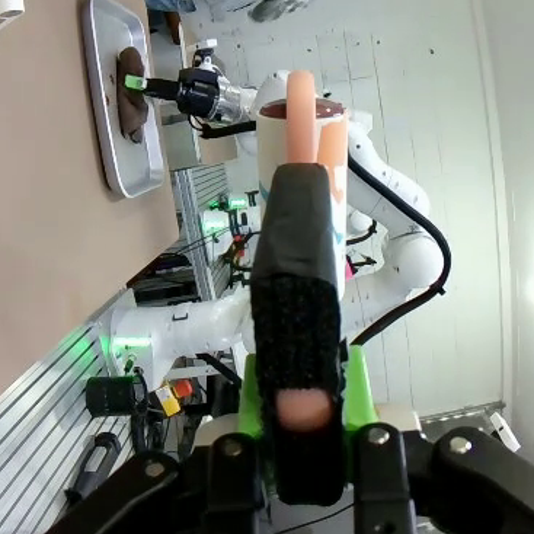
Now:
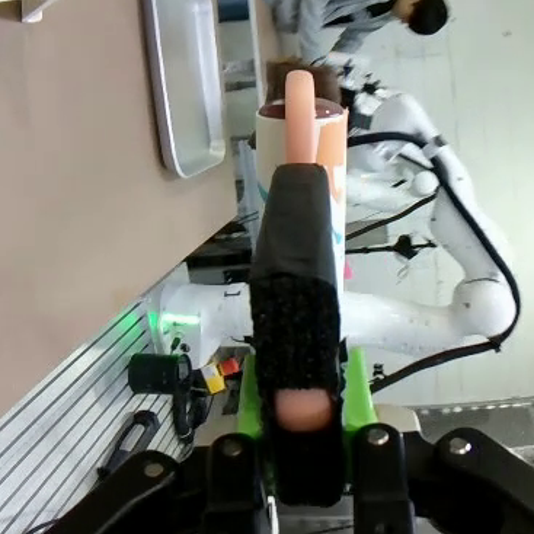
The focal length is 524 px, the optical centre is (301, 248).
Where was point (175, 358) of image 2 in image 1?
[130, 379]
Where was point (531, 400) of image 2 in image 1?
[484, 408]
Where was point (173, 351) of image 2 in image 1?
[128, 373]
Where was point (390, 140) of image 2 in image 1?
hidden
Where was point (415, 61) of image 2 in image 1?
[341, 85]
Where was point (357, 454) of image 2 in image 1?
on the gripper
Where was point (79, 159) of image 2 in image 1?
[32, 176]
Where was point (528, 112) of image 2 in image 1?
[456, 126]
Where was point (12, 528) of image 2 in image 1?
out of view
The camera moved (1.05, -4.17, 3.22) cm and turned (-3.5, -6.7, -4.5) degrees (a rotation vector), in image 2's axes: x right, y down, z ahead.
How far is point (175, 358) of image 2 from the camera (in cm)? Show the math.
Match in image 1: (130, 379)
Lens distortion: too large to triangulate
Depth by eye ≈ 95.6 cm
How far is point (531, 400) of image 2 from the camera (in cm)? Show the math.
Match in image 1: (484, 408)
Lens distortion: too large to triangulate
Depth by eye ≈ 457.2 cm
